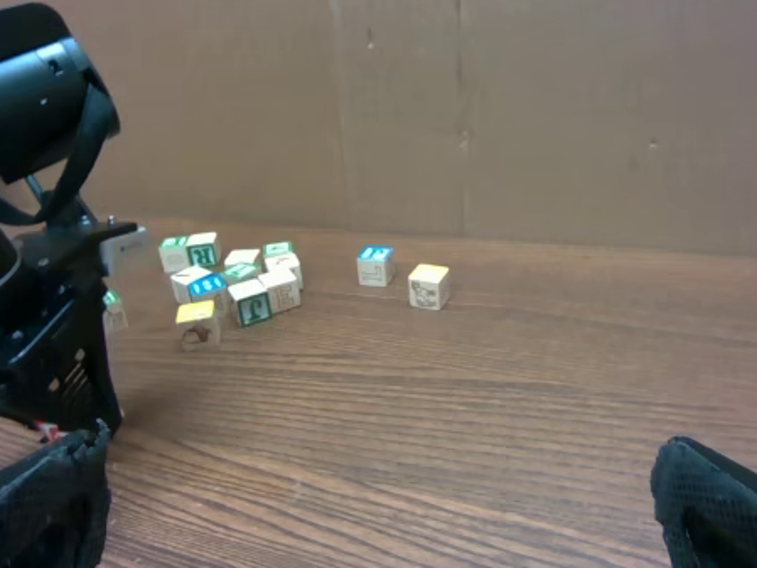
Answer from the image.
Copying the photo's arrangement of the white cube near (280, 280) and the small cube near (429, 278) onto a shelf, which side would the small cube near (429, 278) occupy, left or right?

Right.

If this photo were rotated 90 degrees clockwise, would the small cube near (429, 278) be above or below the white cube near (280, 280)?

Below.

